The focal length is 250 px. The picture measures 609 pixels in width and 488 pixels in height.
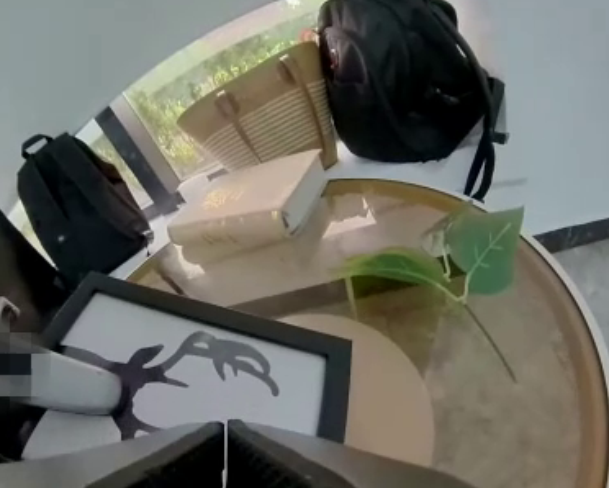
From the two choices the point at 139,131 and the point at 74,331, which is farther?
the point at 139,131

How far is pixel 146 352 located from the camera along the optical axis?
4.56 inches

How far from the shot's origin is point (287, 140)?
0.56m

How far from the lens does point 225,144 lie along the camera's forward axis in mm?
547

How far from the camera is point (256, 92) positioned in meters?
0.51

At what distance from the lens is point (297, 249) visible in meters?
0.33

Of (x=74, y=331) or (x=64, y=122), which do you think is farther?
(x=64, y=122)

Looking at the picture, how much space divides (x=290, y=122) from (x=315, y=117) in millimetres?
58

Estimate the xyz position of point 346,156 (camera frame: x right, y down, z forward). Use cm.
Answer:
(10.9, -22.0, 65.6)

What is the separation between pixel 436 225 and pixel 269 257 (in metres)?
0.20

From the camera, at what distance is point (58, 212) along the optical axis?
52.0cm

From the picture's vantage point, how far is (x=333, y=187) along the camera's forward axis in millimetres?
394

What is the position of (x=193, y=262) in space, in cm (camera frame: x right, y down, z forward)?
(-18.6, 2.8, 39.5)

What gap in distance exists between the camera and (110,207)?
581mm

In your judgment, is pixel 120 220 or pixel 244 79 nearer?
pixel 244 79

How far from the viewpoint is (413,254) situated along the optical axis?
7.50 inches

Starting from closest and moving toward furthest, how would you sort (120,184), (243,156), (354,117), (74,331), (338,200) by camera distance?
(74,331) → (338,200) → (354,117) → (243,156) → (120,184)

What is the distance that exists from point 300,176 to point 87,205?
0.66m

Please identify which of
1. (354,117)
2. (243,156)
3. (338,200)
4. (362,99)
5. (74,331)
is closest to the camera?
(74,331)

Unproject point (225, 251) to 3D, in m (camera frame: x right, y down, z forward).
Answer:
(-0.113, 0.009, 0.350)

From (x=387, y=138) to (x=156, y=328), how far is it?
0.52m

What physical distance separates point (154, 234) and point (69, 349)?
629 millimetres

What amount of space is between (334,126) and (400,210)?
347mm
